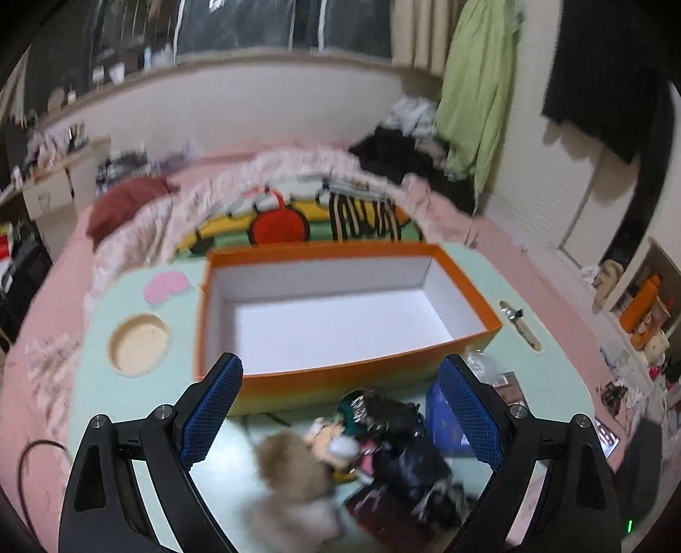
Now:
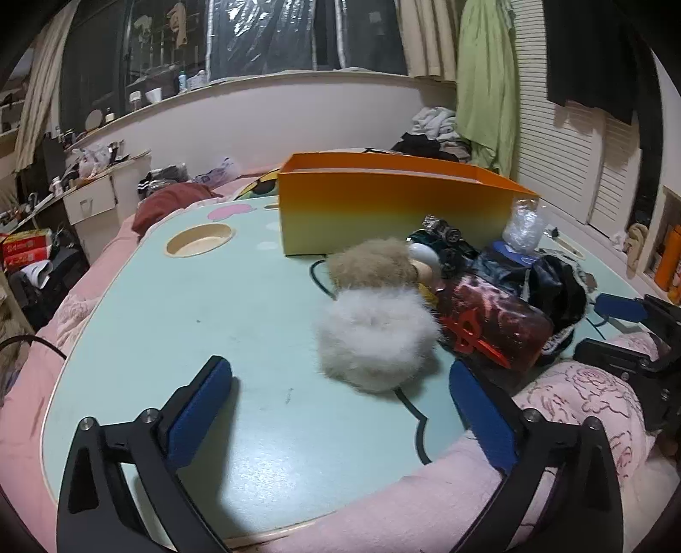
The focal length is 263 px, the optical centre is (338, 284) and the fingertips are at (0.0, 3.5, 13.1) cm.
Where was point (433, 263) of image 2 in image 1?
[352, 458]
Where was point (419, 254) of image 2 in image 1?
[337, 452]
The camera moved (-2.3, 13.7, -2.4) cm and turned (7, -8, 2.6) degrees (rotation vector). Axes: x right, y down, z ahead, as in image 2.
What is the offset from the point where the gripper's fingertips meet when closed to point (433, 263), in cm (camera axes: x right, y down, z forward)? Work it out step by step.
In image 1: (352, 458)
Lens distortion: too large to triangulate
Estimated depth ≈ 14.7 cm
Right of the camera ≈ 5.6 cm
Down from the camera ≈ -1.2 cm
Offset = (right, down, depth) − fingertips = (5.6, -1.2, 14.7) − (0.0, 3.5, 13.1) = (5.6, -4.7, 1.6) cm
Would the fingertips close on that exact spot? no
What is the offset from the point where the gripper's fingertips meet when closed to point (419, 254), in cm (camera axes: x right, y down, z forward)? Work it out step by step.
In image 1: (337, 452)
Lens distortion: too large to triangulate
Estimated depth ≈ 14.7 cm
Right of the camera ≈ 4.7 cm
Down from the camera ≈ -1.7 cm
Offset = (right, down, depth) − fingertips = (4.7, -1.7, 14.7) − (0.0, 3.5, 13.1) = (4.7, -5.2, 1.6) cm
Would the fingertips close on that exact spot? no
